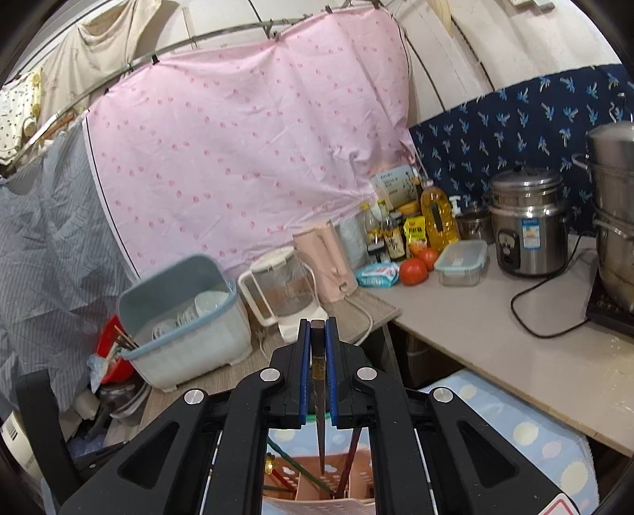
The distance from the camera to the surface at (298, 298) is 67.5 centimetres.
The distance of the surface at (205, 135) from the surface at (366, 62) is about 72.5 centimetres.
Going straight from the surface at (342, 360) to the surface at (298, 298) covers 59.2 centimetres.
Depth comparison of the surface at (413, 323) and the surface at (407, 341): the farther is the surface at (407, 341).
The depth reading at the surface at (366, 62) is 75.9 centimetres.
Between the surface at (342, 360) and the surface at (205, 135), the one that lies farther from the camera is the surface at (205, 135).
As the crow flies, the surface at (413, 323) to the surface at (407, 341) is 24.7 centimetres.
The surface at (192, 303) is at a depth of 72.4 centimetres.
